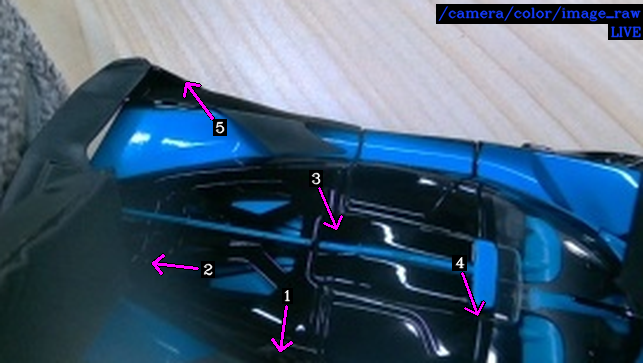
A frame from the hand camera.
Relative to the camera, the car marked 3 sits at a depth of 91 millimeters.
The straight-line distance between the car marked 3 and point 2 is 34 millimeters.
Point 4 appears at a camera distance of 85 millimeters.
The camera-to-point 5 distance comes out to 112 millimeters.
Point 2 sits 94 millimeters from the camera.
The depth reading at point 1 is 87 millimeters.
